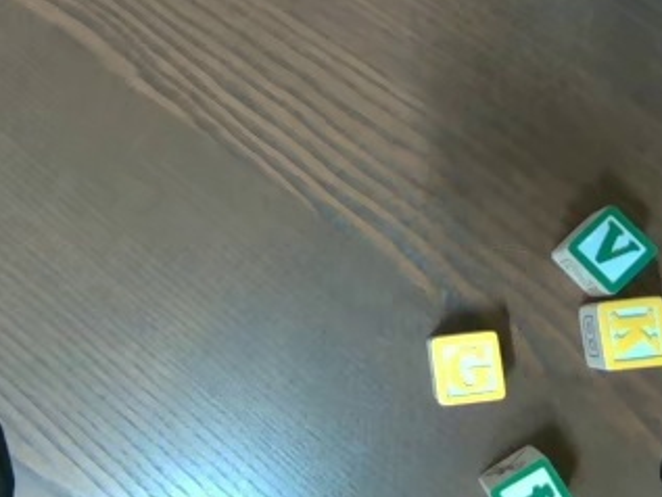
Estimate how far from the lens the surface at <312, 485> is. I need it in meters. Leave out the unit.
0.335
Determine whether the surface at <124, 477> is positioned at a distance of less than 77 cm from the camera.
Yes
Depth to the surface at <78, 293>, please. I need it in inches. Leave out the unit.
14.0
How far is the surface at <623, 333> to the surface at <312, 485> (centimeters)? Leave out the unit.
16.3
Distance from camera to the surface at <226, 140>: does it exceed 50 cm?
No
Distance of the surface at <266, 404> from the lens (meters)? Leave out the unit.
0.341
